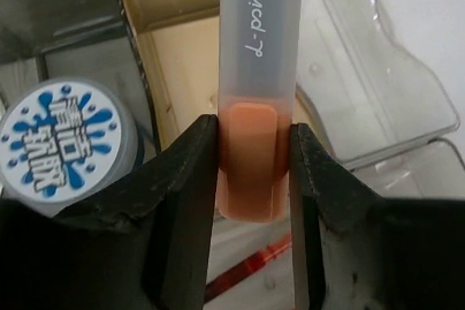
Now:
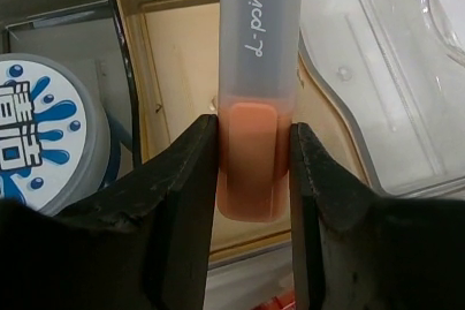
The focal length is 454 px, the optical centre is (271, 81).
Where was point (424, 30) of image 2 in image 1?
[375, 31]
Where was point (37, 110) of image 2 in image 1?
[85, 117]
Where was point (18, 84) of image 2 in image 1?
[69, 99]
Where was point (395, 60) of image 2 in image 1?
[357, 55]
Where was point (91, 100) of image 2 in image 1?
[122, 106]
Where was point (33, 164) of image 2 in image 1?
[86, 155]
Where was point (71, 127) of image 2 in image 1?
[110, 127]
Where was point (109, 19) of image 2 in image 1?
[124, 38]
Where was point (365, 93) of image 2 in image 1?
[333, 84]
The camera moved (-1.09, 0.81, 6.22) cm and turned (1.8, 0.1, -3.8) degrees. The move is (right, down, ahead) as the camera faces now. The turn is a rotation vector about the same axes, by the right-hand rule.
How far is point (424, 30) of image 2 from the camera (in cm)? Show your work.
Same point in image 1: (375, 31)
Lens distortion: small
With the camera's turn undone = (375, 31) rotated by (-1.8, -0.1, 3.8) degrees = (376, 52)
Disparity in x = 376 - 424 = -48 px
Pixels from centre = 376 - 271 = 105 px
Depth = (focal length * move right - pixels from centre * move ahead) / disparity = (454 * (-1.09) - 105 * 6.22) / (-48) = (-494.86 - 653.1) / (-48) = -1147.96 / (-48) = 23.9 cm
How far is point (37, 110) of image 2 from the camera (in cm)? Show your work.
Same point in image 1: (85, 117)
Lens distortion: small
With the camera's turn undone = (85, 117) rotated by (-1.8, -0.1, 3.8) degrees = (81, 119)
Disparity in x = 81 - 37 = 44 px
Pixels from centre = 81 - 271 = -190 px
Depth = (focal length * move right - pixels from centre * move ahead) / disparity = (454 * (-1.09) - (-190) * 6.22) / 44 = (-494.86 - (-1181.8)) / 44 = 686.94 / 44 = 15.6 cm
